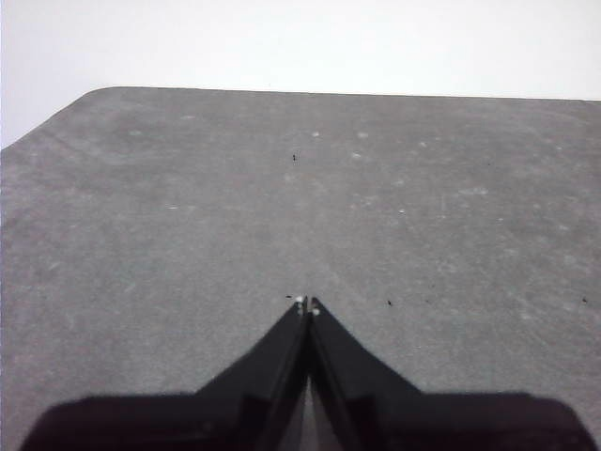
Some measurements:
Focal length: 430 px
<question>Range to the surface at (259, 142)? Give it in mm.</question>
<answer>Close to 559 millimetres.</answer>
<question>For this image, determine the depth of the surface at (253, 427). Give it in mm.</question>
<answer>62 millimetres, roughly.</answer>
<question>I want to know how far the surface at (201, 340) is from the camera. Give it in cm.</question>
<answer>Close to 27.6 centimetres.</answer>
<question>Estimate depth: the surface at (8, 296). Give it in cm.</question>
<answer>That's 30.5 centimetres.</answer>
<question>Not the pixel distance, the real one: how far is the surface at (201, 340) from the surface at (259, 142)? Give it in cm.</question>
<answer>Straight line: 33.7 centimetres.</answer>
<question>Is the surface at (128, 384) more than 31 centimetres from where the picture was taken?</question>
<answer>No</answer>
